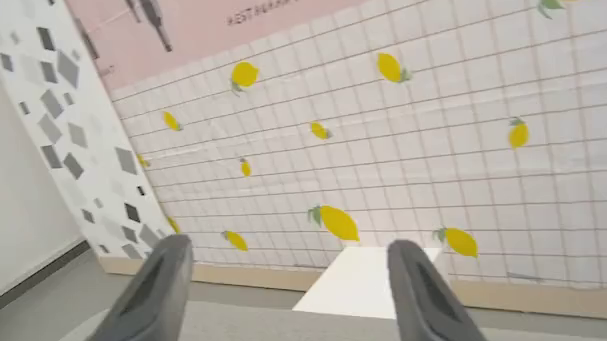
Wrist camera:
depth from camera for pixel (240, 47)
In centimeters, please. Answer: Pixel (240, 47) sits about 101.1 centimeters away.
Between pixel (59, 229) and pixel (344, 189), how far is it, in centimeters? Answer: Close to 155.0 centimeters.
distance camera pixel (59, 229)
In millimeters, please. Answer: Estimated at 2065 millimeters.
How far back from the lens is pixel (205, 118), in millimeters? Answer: I'd say 1157 millimeters.
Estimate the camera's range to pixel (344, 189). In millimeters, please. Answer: 1038 millimeters.
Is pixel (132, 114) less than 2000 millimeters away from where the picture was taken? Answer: Yes
